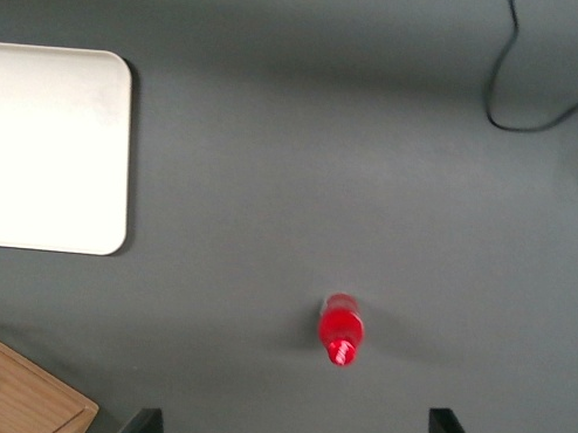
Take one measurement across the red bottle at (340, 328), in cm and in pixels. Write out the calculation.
True size ≈ 5.3 cm
Edge pixels: (318, 335), (363, 323)
Size in pixels = √((363 - 318)² + (335 - 323)²) = 47 px
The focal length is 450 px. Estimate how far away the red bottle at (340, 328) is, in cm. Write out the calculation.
Depth = focal length · true size / size in pixels = 450 · 5.3 / 47 = 50.7 cm
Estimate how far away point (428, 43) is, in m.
0.584
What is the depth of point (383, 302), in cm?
62.8
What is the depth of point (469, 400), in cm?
64.4
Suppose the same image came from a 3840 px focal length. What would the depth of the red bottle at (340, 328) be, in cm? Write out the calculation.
Depth = focal length · true size / size in pixels = 3840 · 5.3 / 47 = 433.0 cm
